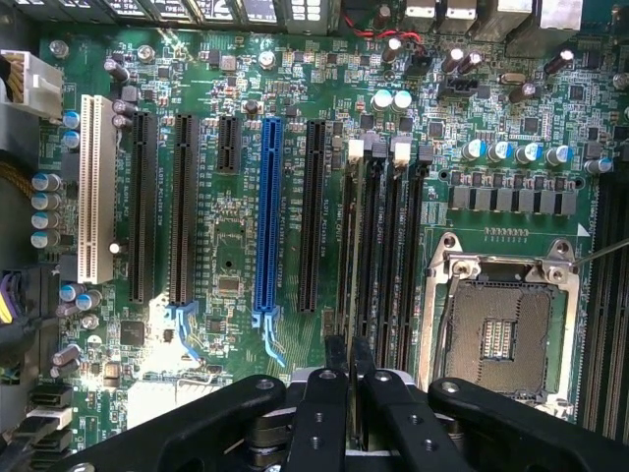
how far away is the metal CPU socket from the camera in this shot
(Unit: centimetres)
18.9
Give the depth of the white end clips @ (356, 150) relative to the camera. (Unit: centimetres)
16.9
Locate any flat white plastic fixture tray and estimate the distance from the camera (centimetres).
not in this picture
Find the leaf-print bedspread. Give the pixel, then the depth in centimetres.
leaf-print bedspread not found
